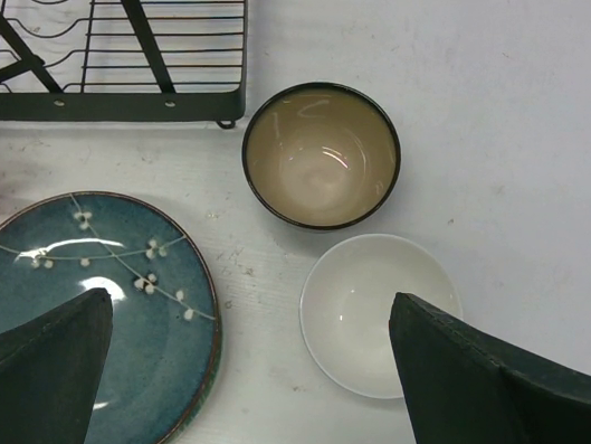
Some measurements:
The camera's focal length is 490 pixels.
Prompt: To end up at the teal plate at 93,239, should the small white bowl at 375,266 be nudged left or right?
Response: left

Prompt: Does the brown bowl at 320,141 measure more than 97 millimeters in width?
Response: Yep.

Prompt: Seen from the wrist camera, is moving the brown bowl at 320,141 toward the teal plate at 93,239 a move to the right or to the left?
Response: left

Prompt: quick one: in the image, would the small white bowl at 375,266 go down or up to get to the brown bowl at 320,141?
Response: up

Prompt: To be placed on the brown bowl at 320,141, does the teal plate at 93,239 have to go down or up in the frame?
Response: up

